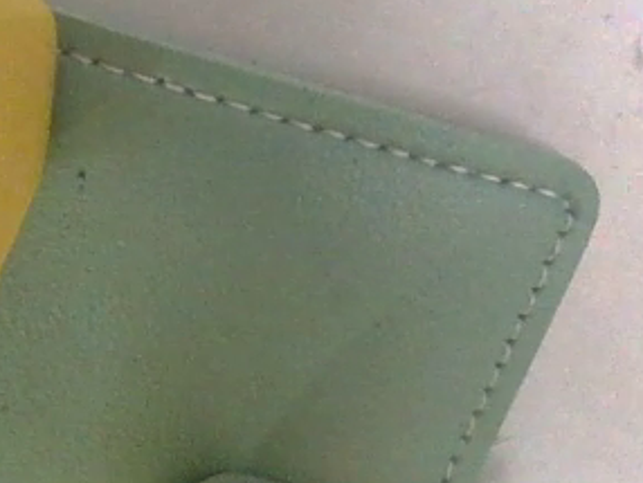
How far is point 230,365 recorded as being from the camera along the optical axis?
0.091 metres

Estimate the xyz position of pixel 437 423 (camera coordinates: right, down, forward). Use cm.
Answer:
(1.2, 1.9, 9.3)

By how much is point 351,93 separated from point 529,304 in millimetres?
27

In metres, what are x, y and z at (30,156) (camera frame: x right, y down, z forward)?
(-0.026, -0.008, 0.075)

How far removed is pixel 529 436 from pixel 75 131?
0.208 ft

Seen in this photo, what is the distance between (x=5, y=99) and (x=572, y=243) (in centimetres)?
5.5

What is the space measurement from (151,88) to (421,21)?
2.8 cm

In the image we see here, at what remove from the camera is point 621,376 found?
106 mm

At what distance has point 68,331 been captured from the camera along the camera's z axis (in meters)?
0.090

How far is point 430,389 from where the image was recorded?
0.302 ft

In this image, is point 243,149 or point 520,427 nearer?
point 243,149

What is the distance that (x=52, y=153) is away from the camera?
8.4 centimetres

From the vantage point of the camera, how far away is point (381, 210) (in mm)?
87

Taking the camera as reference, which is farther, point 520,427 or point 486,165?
point 520,427

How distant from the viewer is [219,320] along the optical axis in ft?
0.294

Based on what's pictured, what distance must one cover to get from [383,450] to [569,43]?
0.046m

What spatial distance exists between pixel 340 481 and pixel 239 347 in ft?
0.061

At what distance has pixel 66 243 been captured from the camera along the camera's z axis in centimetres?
8.7

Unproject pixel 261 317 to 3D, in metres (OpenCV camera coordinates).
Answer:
(-0.006, 0.008, 0.090)

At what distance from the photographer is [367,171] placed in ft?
0.280
